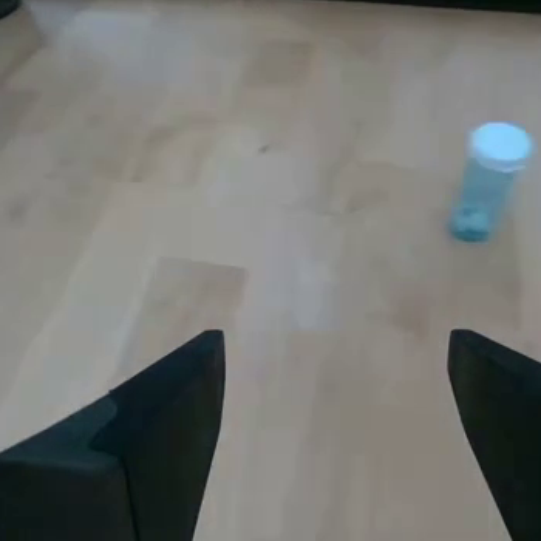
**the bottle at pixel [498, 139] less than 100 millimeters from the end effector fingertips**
No.

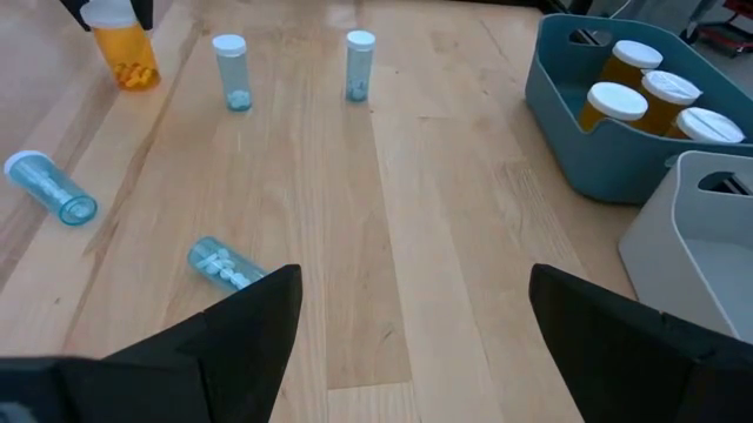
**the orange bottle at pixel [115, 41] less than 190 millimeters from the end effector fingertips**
No.

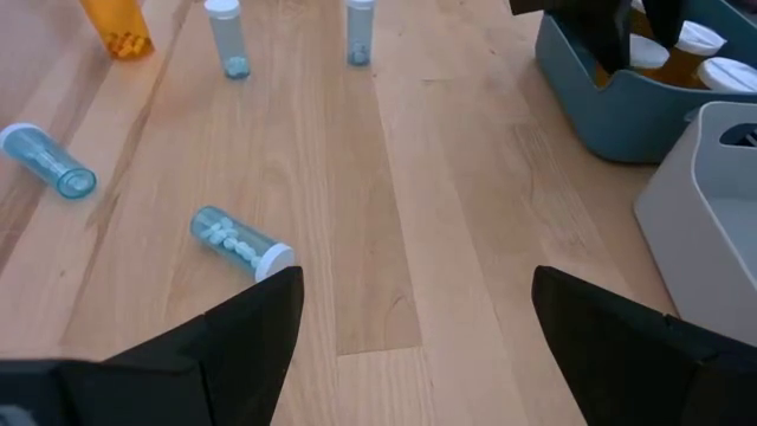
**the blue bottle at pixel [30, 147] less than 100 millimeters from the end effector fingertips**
No.

